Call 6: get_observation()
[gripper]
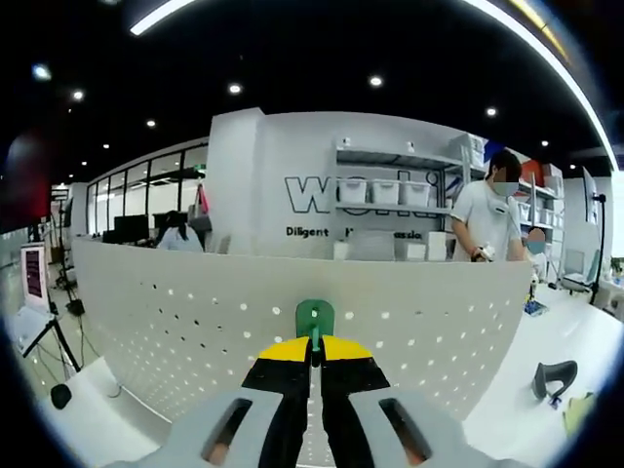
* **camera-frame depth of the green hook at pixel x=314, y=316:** 128 millimeters.
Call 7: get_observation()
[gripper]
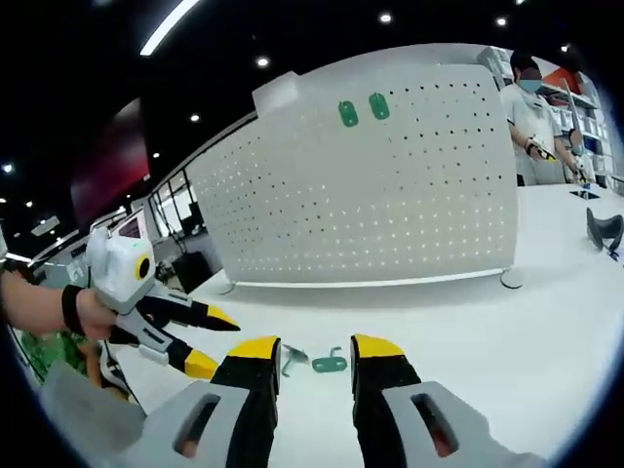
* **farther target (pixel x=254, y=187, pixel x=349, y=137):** Pixel x=254, y=187.
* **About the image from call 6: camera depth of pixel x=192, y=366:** 162 millimeters.
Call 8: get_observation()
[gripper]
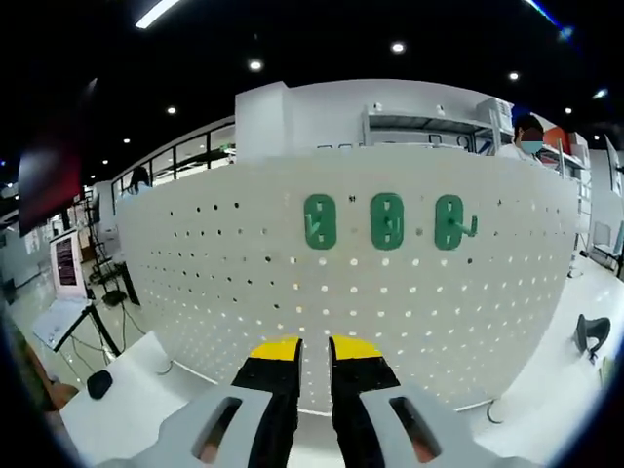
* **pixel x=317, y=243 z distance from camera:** 167 millimeters.
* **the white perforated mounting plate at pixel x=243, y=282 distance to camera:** 199 millimeters.
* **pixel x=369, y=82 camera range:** 2014 millimeters.
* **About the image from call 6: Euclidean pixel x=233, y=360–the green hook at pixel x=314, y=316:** 97 millimeters.
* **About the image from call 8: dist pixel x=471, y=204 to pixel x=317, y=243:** 132 millimeters.
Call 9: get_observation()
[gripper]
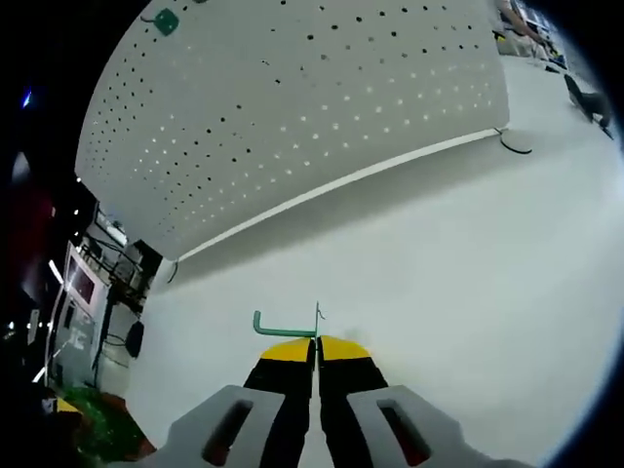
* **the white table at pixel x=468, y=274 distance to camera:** 120 millimeters.
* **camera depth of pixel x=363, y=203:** 220 millimeters.
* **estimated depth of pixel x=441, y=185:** 178 millimeters.
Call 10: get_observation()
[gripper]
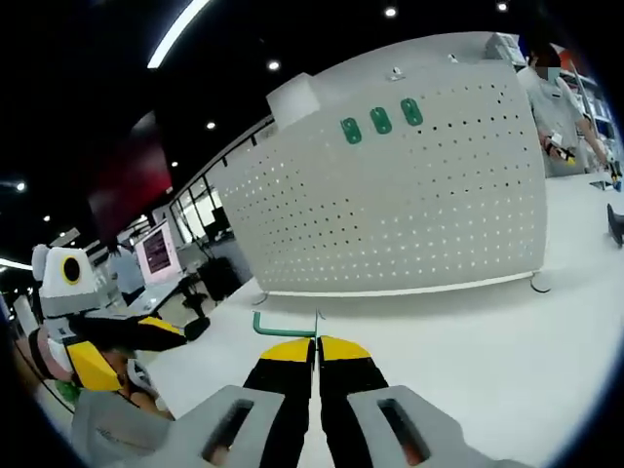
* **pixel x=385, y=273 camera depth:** 378 millimeters.
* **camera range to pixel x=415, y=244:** 326 millimeters.
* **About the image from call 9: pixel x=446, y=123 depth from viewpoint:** 180 millimeters.
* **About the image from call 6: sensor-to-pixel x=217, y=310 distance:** 146 millimeters.
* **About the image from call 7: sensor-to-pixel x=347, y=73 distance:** 2045 millimeters.
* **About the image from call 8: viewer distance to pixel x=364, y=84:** 2027 millimeters.
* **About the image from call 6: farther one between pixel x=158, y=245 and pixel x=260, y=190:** Pixel x=260, y=190.
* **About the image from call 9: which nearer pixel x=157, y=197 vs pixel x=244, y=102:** Pixel x=244, y=102.
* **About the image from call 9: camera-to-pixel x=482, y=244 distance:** 124 millimeters.
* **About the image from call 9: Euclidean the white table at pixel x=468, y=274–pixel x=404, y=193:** 110 millimeters.
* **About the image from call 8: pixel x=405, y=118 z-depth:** 1659 millimeters.
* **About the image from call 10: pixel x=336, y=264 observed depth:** 425 millimeters.
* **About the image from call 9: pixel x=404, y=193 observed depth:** 198 millimeters.
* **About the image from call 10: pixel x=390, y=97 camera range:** 242 millimeters.
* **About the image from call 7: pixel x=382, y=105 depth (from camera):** 256 millimeters.
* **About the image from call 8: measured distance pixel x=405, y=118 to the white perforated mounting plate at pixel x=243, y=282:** 2169 millimeters.
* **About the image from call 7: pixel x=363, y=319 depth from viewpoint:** 308 millimeters.
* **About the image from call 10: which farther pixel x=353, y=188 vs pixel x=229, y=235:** Pixel x=229, y=235.
